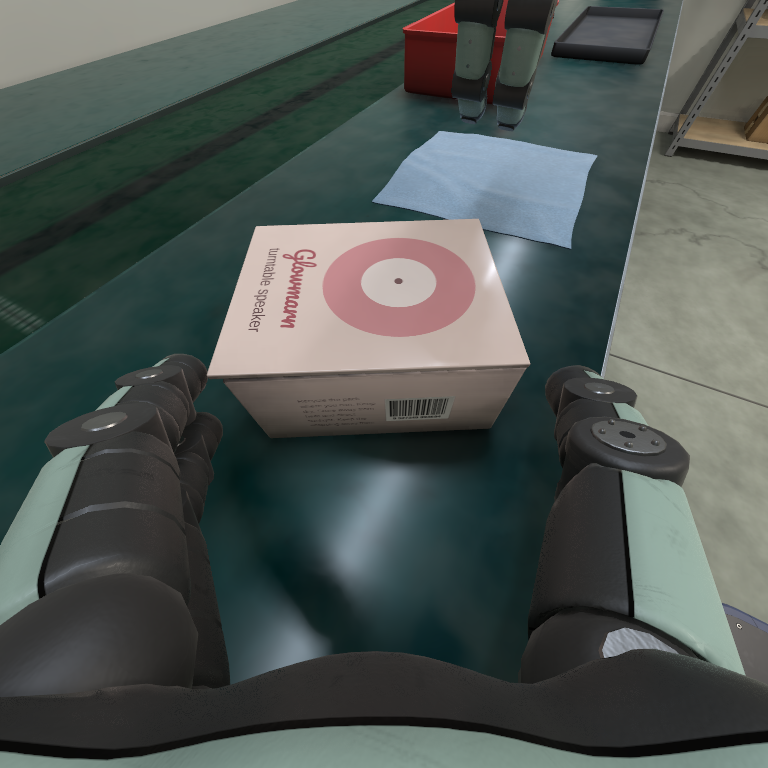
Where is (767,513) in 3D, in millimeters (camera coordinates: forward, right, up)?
(849, 1034, -349)

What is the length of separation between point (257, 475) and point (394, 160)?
0.393m

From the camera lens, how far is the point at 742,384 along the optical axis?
41.98 inches

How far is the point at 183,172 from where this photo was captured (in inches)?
15.82

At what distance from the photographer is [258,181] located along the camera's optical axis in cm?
36.6

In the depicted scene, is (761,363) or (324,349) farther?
(761,363)

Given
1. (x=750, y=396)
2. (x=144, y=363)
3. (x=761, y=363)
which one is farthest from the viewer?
(x=761, y=363)

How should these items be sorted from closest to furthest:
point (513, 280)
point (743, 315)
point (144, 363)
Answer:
point (144, 363), point (513, 280), point (743, 315)

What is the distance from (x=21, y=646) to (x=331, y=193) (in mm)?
392

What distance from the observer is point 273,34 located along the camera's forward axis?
0.772 metres

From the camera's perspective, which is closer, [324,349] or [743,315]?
[324,349]

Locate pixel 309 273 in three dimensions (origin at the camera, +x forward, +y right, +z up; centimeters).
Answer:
(16.8, -4.0, 5.9)

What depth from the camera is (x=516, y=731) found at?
0.083 feet

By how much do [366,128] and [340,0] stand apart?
103.4cm

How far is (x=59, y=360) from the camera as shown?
0.749 ft

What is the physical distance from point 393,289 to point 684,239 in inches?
81.35

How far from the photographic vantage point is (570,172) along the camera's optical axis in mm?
352

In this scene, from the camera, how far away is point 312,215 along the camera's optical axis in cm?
32.3

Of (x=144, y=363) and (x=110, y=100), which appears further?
(x=110, y=100)

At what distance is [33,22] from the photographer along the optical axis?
2.029 ft

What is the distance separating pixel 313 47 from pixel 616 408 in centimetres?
100.0

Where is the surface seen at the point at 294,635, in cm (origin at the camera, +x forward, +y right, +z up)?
(13.8, -3.9, -11.1)

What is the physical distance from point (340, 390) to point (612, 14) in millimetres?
1178
